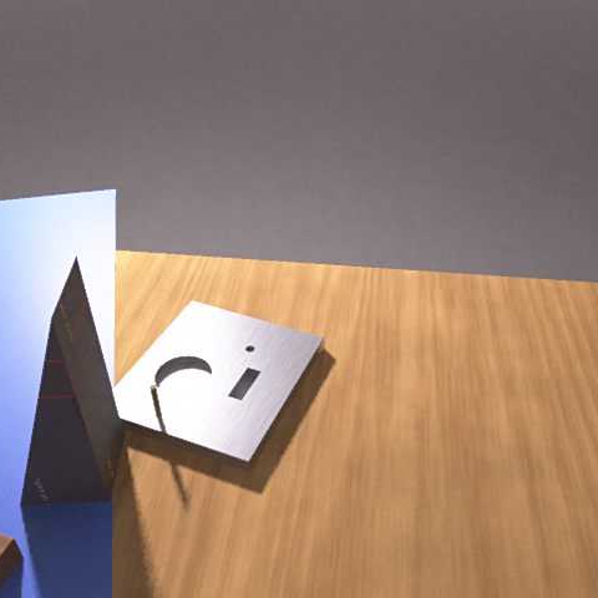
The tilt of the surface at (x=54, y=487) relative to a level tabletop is 90 deg.
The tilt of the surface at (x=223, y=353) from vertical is 90 deg.
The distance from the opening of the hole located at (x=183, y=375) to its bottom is 0.7 centimeters.
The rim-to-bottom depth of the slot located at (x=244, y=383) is 0.9 centimeters.
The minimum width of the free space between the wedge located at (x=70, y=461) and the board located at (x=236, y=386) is 0.5 centimeters.
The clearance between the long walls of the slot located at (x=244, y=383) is 1.2 centimeters.
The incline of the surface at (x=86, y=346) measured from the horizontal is 90 deg.
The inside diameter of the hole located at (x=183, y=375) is 4.3 centimeters.
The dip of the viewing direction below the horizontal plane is 39 deg.
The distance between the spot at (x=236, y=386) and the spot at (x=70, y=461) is 13.5 centimeters.
